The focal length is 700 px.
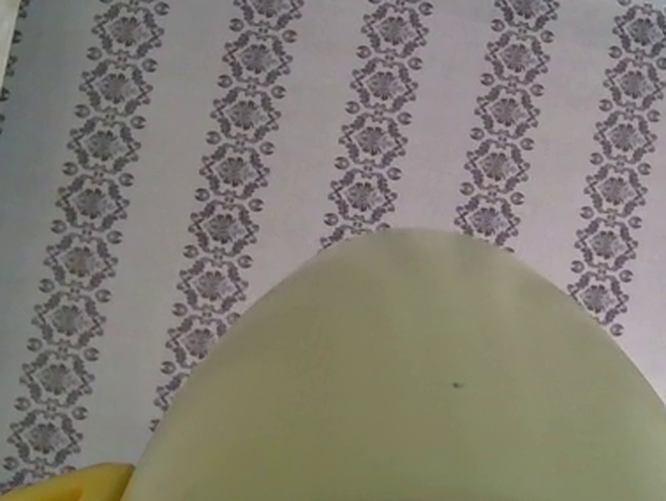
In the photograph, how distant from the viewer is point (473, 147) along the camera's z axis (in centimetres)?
72.8

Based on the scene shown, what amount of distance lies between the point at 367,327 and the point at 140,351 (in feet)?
2.229

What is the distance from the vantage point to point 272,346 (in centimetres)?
8.3

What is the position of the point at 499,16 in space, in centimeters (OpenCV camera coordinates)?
(17.9, -25.1, 73.0)

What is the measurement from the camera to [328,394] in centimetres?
7.1

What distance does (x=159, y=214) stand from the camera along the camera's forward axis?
28.66 inches

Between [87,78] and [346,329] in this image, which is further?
[87,78]

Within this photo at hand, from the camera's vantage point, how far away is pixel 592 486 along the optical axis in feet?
0.199

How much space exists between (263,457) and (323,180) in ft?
2.194

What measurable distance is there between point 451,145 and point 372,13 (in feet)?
0.532

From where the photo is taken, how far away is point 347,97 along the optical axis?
73.0cm

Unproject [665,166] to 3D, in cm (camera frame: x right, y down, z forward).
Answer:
(36.4, -9.2, 72.4)

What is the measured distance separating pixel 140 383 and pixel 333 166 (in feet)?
0.968

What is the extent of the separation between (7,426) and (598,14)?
74.6cm

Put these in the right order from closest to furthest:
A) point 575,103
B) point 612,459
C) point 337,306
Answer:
point 612,459
point 337,306
point 575,103

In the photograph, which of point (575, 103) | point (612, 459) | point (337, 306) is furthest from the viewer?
point (575, 103)

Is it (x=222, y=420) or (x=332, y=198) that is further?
(x=332, y=198)

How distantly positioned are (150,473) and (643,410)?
5.6 cm

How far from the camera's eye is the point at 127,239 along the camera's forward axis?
2.387ft

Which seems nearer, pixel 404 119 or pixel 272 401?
pixel 272 401

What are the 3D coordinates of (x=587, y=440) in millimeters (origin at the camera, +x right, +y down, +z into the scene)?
(25, 19, 66)

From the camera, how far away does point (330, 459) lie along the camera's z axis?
6.2cm

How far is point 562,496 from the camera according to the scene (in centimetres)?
5.9
